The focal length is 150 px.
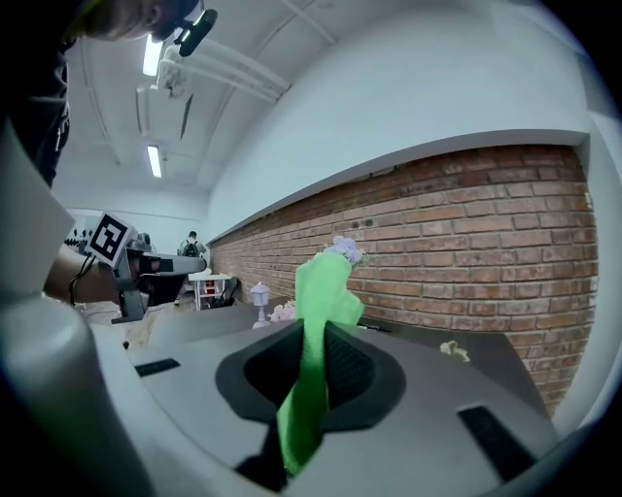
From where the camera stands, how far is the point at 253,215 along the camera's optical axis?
50.58 inches

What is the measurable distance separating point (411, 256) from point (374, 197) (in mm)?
312

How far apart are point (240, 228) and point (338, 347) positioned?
6.741 feet

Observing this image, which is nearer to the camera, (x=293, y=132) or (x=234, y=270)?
(x=293, y=132)

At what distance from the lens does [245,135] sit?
1.78 meters

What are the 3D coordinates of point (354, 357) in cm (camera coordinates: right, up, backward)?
(2.1, -5.7, -6.5)

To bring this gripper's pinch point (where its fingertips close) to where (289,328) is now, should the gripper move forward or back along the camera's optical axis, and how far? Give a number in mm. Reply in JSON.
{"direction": "back", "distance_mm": 19}

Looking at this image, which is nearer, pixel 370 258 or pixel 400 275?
pixel 400 275

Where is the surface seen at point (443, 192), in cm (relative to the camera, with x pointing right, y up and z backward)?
(49.2, 21.4, -43.4)

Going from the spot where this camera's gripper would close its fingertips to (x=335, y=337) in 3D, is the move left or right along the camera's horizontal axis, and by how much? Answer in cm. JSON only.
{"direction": "right", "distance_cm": 2.0}

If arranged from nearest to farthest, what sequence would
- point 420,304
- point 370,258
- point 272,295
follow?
point 420,304
point 370,258
point 272,295

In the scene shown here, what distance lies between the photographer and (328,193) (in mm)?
831

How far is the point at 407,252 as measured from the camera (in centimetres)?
53.2

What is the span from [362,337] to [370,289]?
0.61m

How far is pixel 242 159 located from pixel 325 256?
217.1 cm

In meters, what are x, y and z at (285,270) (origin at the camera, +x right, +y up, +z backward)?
(-0.219, -0.163, -1.081)

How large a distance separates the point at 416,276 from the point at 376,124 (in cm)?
64.3

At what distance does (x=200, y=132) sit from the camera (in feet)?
5.85

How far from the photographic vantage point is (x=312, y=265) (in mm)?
120

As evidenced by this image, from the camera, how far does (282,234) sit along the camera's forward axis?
113.4 cm

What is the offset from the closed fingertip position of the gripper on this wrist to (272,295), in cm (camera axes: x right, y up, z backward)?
(-34.9, -34.7, -108.9)

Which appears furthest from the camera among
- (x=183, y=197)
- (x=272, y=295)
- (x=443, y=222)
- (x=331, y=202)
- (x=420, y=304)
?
(x=183, y=197)

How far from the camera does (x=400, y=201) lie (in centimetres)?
55.4

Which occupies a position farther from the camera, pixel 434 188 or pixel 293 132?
pixel 293 132

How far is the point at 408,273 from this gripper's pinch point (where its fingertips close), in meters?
0.56

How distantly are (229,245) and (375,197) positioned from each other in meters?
2.29

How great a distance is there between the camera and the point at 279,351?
69 millimetres
